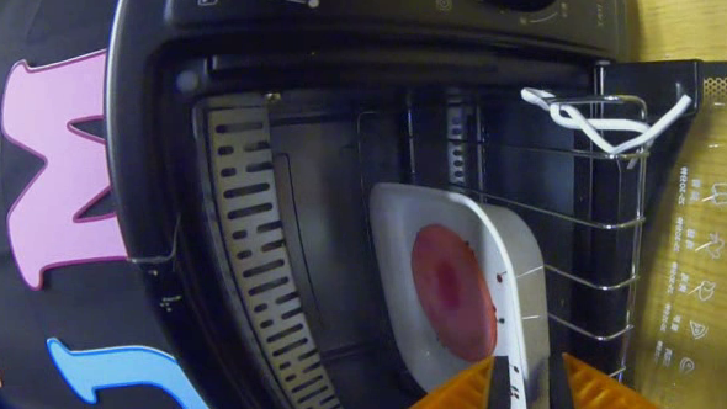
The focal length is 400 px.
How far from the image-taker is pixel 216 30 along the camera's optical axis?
3.37 inches

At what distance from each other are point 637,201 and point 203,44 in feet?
0.49

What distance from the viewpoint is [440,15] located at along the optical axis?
0.340 feet

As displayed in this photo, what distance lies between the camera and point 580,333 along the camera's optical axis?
5.83 inches

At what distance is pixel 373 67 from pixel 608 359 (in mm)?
161

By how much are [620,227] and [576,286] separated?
0.04 metres

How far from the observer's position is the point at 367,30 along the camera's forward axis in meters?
0.10

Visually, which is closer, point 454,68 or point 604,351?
point 454,68

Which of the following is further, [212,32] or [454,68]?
[454,68]

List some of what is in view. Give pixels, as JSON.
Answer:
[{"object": "white tie", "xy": [604, 127]}, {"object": "white plate", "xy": [420, 233]}, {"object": "wire rack", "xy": [592, 233]}]

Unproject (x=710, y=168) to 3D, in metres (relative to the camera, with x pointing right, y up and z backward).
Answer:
(0.132, 0.017, -0.114)

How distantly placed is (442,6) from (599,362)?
17.2 centimetres

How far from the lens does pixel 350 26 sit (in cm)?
9.8

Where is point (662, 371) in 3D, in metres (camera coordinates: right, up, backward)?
(0.141, -0.103, -0.147)

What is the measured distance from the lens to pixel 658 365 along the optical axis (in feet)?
0.49

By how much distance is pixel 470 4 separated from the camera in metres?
0.10

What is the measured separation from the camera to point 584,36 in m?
0.12

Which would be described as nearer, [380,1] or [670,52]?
[380,1]
